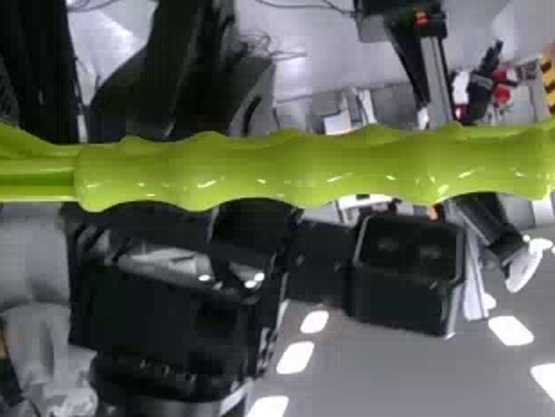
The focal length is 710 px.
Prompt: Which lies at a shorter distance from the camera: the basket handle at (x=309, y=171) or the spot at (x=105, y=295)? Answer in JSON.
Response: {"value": "basket handle at (x=309, y=171)"}

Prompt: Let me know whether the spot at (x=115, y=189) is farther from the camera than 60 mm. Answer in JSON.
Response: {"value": true}

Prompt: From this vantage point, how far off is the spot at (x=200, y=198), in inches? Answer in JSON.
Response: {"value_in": 5.9}

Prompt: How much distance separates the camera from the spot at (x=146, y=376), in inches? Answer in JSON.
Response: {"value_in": 13.4}

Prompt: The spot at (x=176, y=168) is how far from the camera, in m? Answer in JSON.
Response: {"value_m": 0.148}

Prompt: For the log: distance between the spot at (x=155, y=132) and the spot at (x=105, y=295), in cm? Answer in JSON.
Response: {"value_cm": 11.8}

